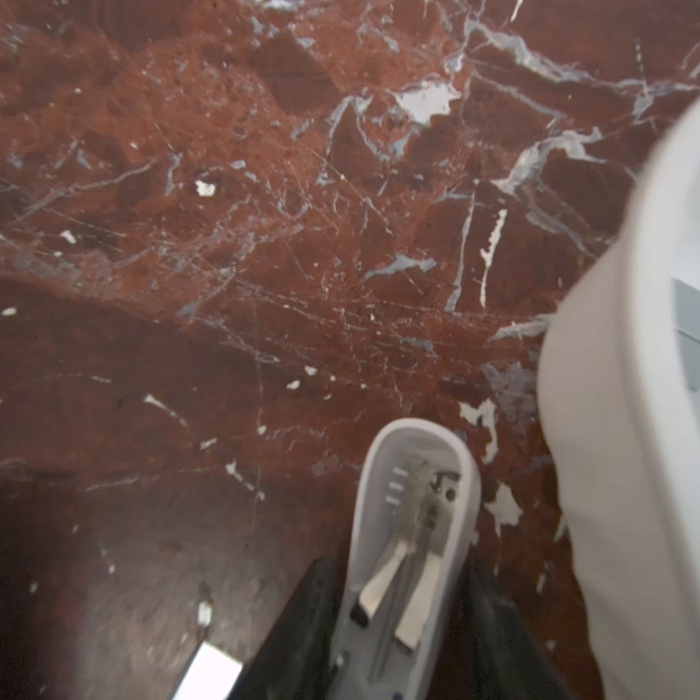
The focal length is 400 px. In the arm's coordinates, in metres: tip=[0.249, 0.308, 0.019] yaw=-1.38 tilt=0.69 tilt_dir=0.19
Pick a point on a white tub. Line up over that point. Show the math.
White tub: pixel (655, 303)
Going straight down, the gripper lands at: (390, 564)
Offset right in the image ≈ 0.035 m
Offset up in the image ≈ 0.046 m
Image right, in the arm's axes = (cos(yaw), sin(yaw)) = (cos(-1.38), sin(-1.38)) = (0.190, -0.982)
Image up, in the arm's axes = (-sin(yaw), cos(yaw)) = (0.982, 0.190)
Move = offset right × image right + offset up × image up = 0.035 × (0.190, -0.982) + 0.046 × (0.982, 0.190) = (0.052, -0.026) m
New position = tip + move = (0.249, 0.308) + (0.052, -0.026) = (0.301, 0.282) m
Length of the move = √(0.052² + (-0.026)²) = 0.058 m
Lined up already (within 0.02 m)? 0.058 ≥ 0.02, so no
